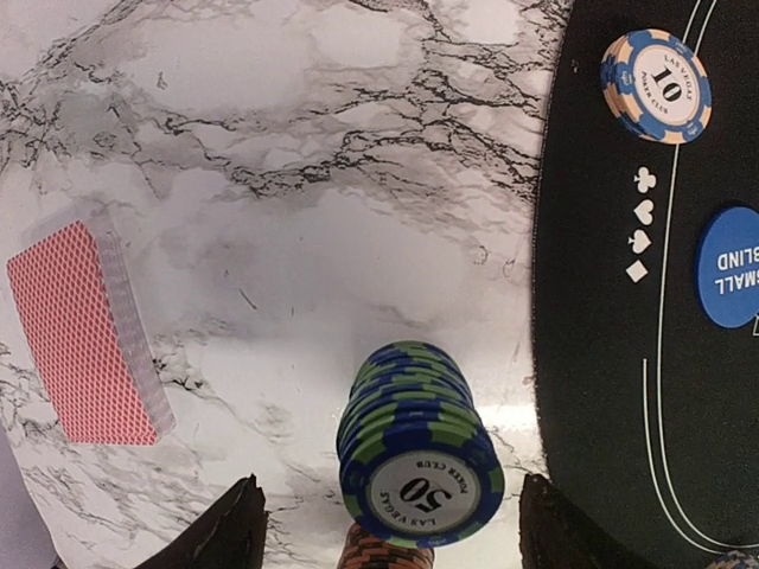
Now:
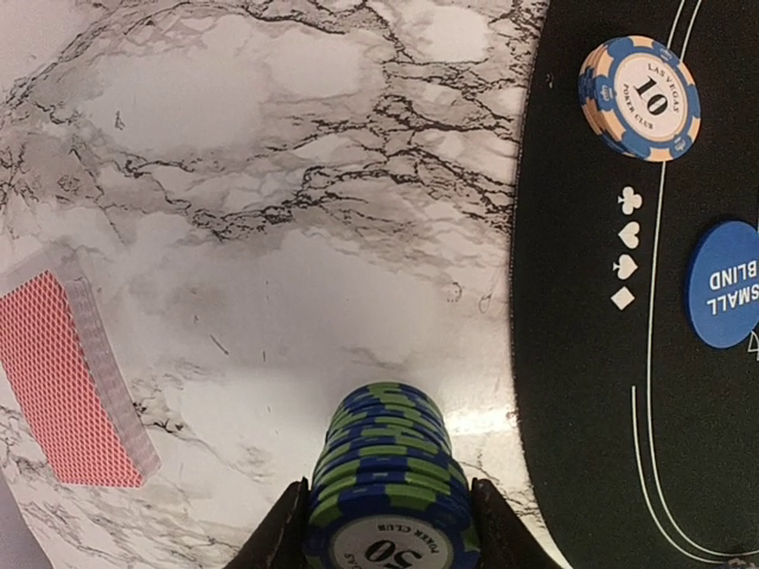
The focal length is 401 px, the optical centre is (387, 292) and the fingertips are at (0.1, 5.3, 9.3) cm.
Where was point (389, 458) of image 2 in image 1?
[423, 401]
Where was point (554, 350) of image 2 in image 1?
[572, 317]
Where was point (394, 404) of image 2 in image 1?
[421, 357]
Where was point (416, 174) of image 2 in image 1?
[450, 143]
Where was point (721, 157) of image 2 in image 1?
[730, 144]
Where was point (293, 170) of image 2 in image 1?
[333, 133]
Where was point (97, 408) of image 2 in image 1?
[118, 360]
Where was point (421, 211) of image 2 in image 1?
[453, 177]
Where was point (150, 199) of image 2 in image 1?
[188, 156]
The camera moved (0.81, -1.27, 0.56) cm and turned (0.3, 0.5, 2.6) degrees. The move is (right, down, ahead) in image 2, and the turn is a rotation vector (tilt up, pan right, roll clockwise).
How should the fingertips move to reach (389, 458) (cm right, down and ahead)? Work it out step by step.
Same point in image 1: (423, 401)
Lens distortion: too large to triangulate
Depth by eye ~ 8.2 cm
Right of the camera ~ 0.1 cm
Down from the camera ~ 3.6 cm
From the fingertips = (right, down, depth) - fingertips = (0.1, 3.6, 8.2) - (0.1, 5.3, 9.3) = (0.0, -1.7, -1.1) cm
Would closing now pinch that exact spot? no
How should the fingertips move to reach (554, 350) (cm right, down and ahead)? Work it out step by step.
Same point in image 1: (572, 317)
Lens distortion: small
With the camera's turn undone = (572, 317) rotated by (-0.3, -0.5, -2.6) degrees = (569, 311)
Disparity in y = 311 - 350 = -39 px
Pixels from centre = 311 - 292 = 19 px
Depth = (focal length * move down - pixels from centre * move ahead) / disparity = (401 * (-1.27) - 19 * 0.56) / (-39) = (-509.27 - 10.64) / (-39) = -519.91 / (-39) = 13.3 cm
Right of the camera ~ 5.9 cm
Down from the camera ~ 2.1 cm
From the fingertips = (right, down, depth) - fingertips = (5.9, 2.1, 13.3) - (0.1, 5.3, 9.3) = (5.8, -3.2, 4.0) cm
Would closing now pinch that exact spot? no
